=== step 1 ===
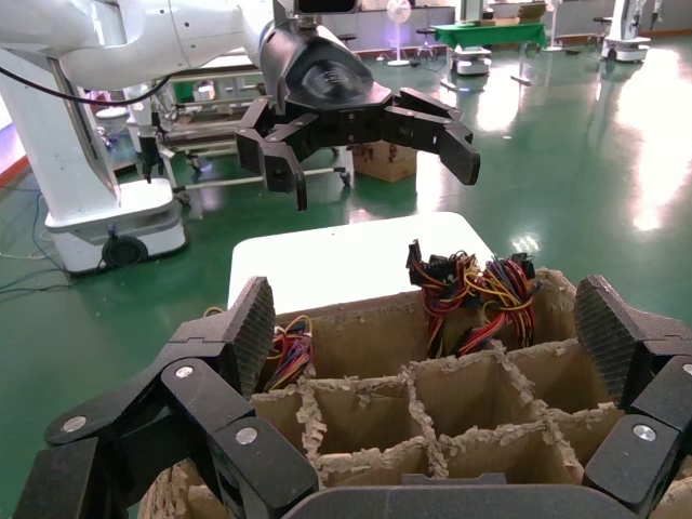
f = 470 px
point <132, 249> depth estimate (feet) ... 8.1
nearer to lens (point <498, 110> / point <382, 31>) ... point <498, 110>
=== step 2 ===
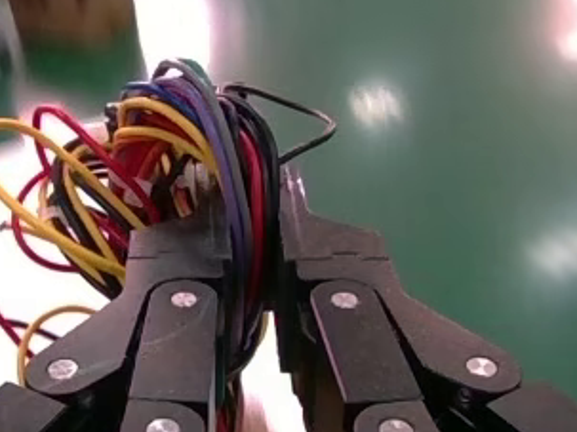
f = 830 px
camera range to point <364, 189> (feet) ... 6.9
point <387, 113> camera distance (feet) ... 7.8
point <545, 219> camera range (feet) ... 6.5
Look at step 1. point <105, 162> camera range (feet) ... 7.8
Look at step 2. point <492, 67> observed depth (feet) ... 8.4
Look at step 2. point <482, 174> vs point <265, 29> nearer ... point <482, 174>
